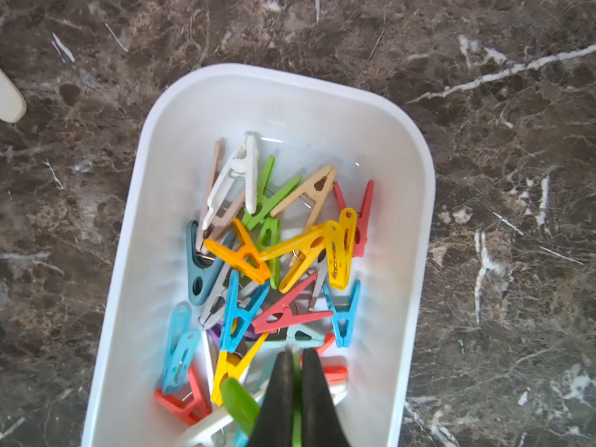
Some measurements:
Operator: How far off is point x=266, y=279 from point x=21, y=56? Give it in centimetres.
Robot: 26 centimetres
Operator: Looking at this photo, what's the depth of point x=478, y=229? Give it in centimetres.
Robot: 21 centimetres
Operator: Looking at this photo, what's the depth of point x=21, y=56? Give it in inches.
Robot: 8 inches
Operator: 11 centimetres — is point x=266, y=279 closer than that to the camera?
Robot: no
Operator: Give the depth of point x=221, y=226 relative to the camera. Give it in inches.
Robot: 7 inches
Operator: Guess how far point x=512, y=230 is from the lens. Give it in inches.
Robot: 8 inches
